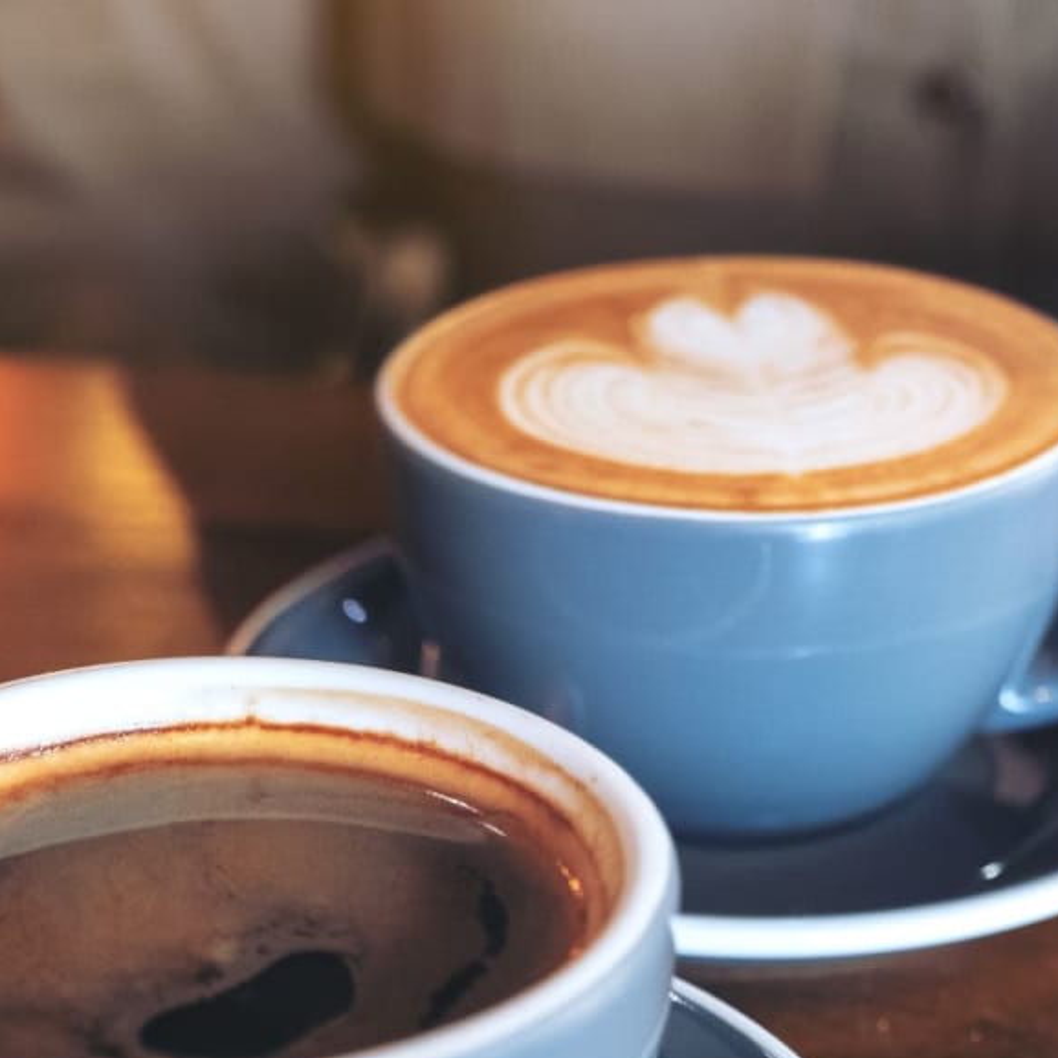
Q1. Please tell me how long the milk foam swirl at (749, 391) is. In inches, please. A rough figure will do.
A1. I make the milk foam swirl at (749, 391) about 3 inches.

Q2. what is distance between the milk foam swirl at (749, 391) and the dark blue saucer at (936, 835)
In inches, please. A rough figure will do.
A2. 3 inches

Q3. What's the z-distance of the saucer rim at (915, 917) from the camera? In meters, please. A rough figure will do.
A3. Looks like 0.42 meters.

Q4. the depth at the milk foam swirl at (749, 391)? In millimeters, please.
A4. The camera is 465 millimeters from the milk foam swirl at (749, 391).

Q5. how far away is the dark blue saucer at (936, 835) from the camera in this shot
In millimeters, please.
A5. 465 millimeters.

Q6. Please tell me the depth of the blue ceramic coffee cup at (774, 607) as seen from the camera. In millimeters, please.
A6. 430 millimeters.

